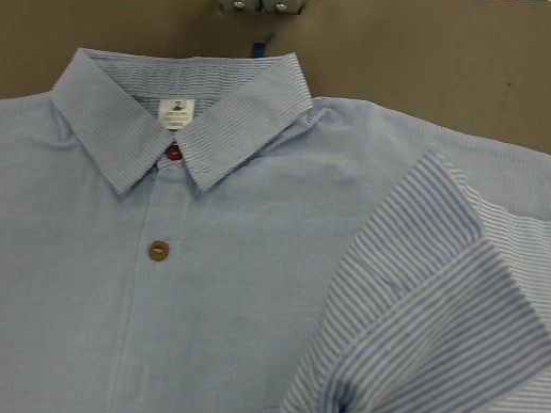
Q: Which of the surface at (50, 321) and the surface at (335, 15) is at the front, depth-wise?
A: the surface at (50, 321)
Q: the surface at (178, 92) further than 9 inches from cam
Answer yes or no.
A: yes
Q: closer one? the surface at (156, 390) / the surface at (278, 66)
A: the surface at (156, 390)
